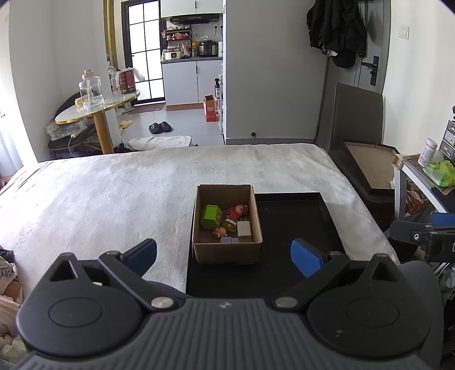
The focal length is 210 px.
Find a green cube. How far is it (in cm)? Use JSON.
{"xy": [210, 217], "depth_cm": 55.7}
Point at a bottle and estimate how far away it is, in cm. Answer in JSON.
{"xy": [90, 85], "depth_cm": 81.5}
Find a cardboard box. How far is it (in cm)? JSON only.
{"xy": [207, 249], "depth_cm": 45.0}
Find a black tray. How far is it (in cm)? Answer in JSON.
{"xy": [288, 216], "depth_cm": 63.6}
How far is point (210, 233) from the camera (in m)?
0.575
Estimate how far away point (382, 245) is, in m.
0.507
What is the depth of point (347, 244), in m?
0.535
